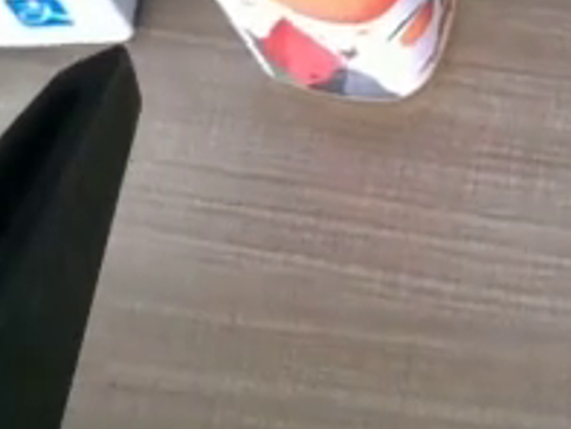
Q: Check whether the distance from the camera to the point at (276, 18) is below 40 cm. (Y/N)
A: Y.
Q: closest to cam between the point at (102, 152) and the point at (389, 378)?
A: The point at (102, 152).
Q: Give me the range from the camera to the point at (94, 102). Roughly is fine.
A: About 11 cm.
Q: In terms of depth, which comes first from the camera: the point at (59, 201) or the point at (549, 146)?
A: The point at (59, 201).
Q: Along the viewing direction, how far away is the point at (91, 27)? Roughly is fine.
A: About 32 cm.
